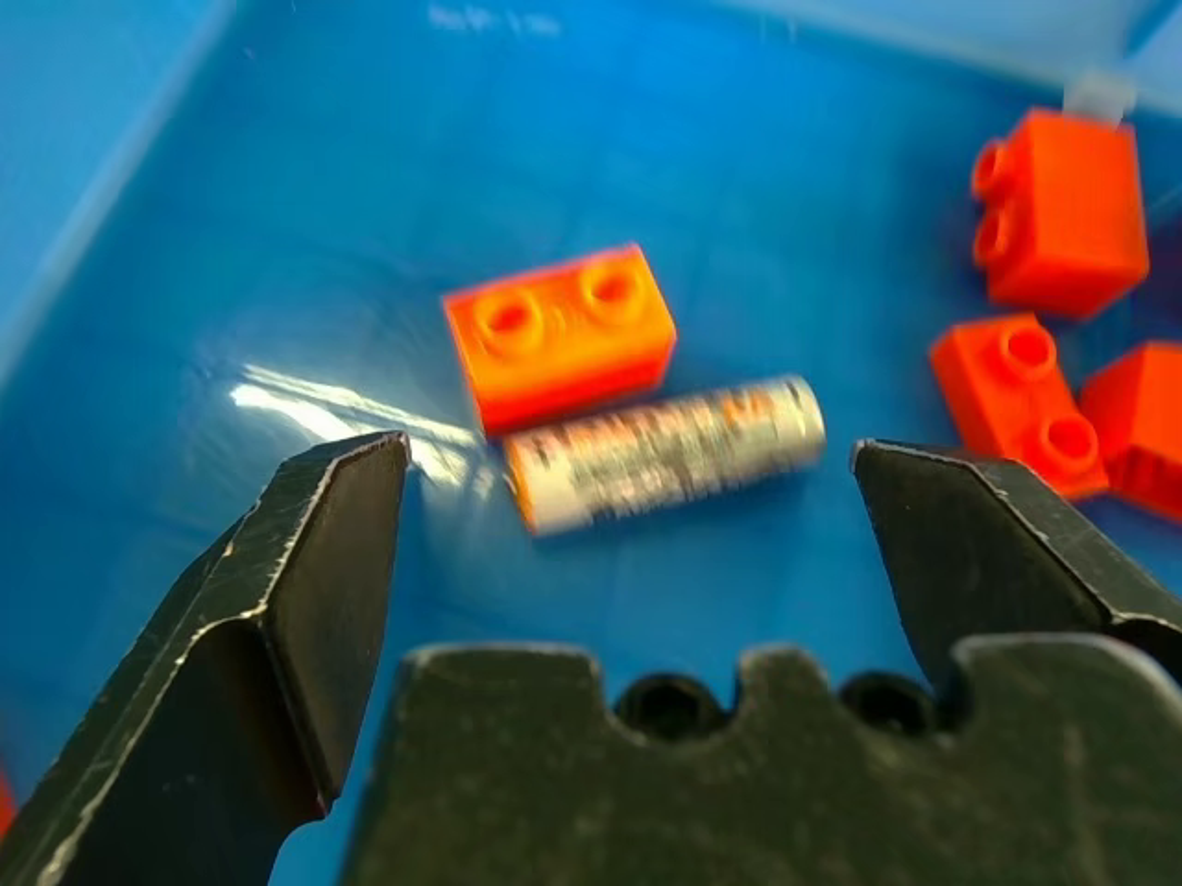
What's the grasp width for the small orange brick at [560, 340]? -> The small orange brick at [560, 340]: about 30 mm.
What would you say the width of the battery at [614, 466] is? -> I'd put it at 15 mm.
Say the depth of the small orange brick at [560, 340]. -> Its depth is about 103 mm.
